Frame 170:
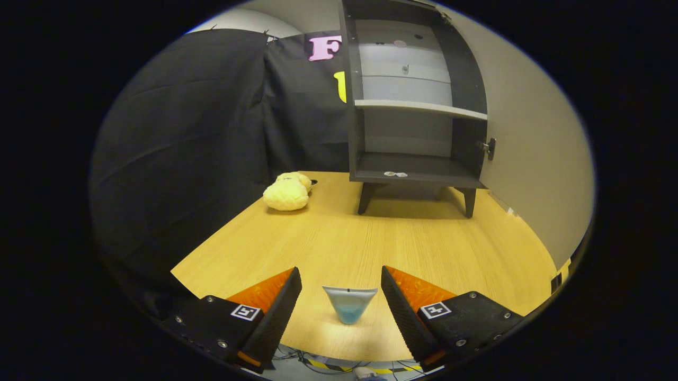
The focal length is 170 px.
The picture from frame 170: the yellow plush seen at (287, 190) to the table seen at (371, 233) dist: 26.2 cm.
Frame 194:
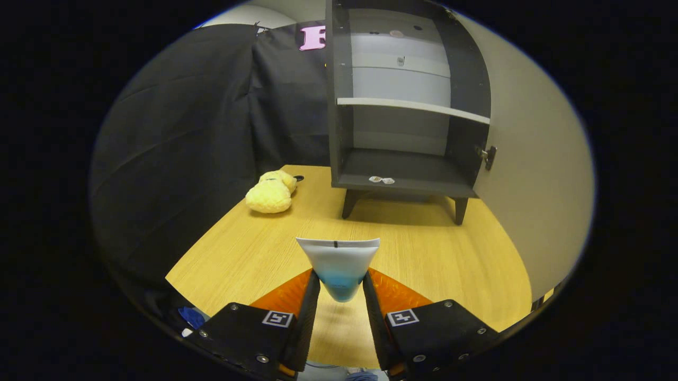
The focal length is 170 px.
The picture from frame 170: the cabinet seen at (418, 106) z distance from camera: 30.4 cm.
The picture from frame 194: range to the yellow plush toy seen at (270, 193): 44.7 cm.
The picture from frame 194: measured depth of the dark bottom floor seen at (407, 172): 42.6 cm.
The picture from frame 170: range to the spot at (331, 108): 79.5 cm.
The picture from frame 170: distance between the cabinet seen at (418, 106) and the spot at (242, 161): 83.9 cm.
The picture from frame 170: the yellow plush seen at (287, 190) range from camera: 47.2 cm.
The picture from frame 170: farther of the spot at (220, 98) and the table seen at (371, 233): The spot at (220, 98).
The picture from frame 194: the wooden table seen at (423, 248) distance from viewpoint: 35.2 cm.
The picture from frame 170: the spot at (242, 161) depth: 77.9 cm.
